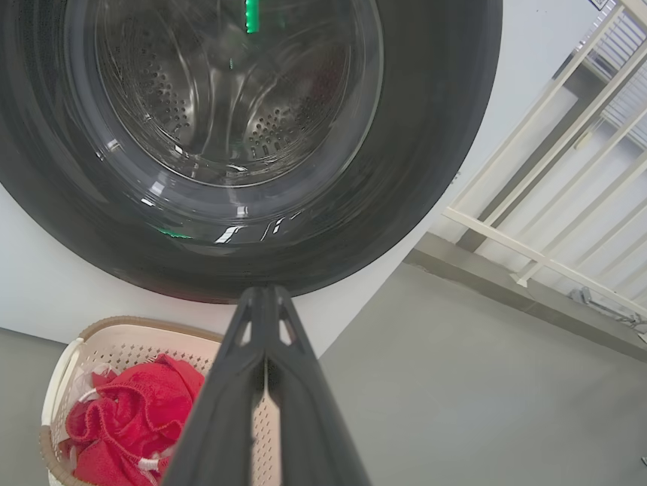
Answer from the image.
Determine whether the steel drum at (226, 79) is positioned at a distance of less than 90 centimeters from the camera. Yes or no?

Yes

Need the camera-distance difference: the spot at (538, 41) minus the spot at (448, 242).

-137.6 centimeters

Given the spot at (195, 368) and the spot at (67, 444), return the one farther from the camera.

The spot at (195, 368)

